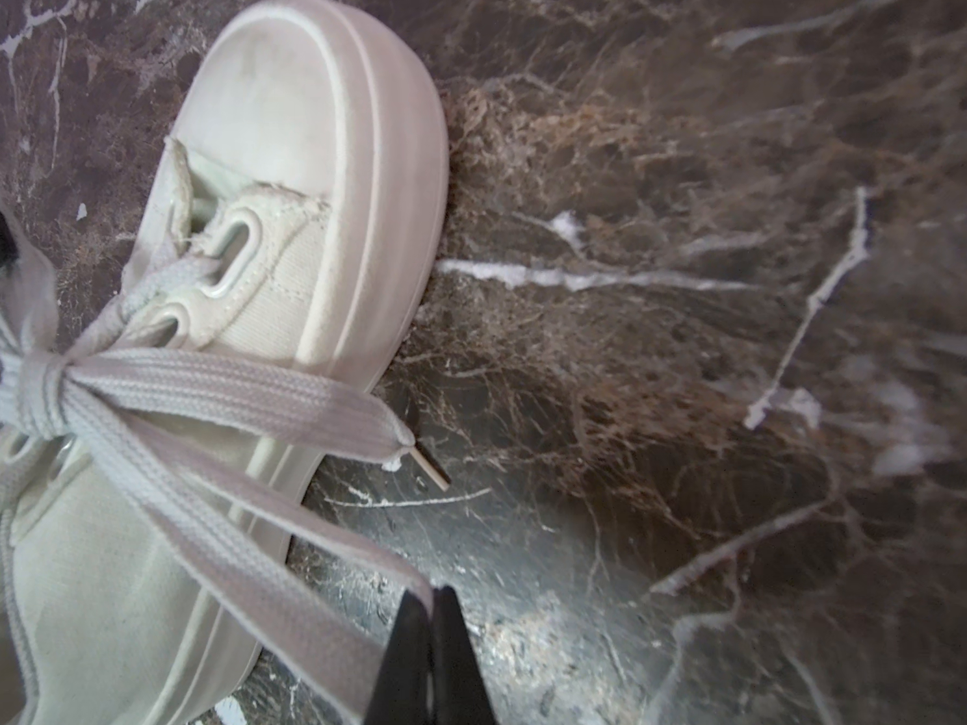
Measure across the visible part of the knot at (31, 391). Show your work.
True size ~ 2.1 cm
Endpoints: (31, 351), (32, 436)
Apparent size = sqrt((32 - 31)**2 + (436 - 351)**2) = 85 px
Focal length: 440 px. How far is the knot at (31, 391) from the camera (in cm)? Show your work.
Distance from the camera = focal length * true size / apparent size = 440 * 2.1 / 85 = 10.9 cm
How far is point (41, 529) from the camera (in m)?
0.11
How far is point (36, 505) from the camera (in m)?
0.11
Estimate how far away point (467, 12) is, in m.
0.14
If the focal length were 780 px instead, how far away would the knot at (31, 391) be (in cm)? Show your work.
Distance from the camera = focal length * true size / apparent size = 780 * 2.1 / 85 = 19.3 cm
